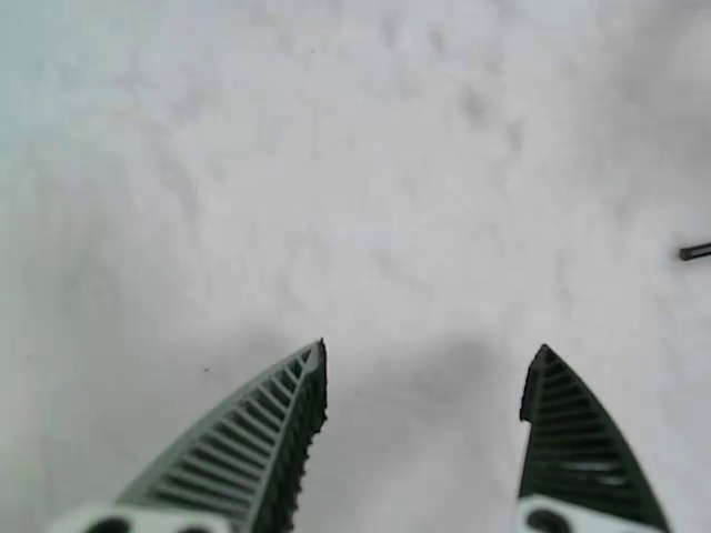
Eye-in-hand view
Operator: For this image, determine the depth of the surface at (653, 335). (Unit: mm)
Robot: 132 millimeters.
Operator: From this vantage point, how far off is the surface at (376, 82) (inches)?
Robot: 6 inches.
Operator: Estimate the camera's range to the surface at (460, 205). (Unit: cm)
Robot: 15 centimeters.
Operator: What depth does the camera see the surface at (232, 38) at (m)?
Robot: 0.17 meters.
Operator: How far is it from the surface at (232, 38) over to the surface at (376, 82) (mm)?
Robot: 53 millimeters.
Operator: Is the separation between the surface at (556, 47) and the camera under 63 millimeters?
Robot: No.
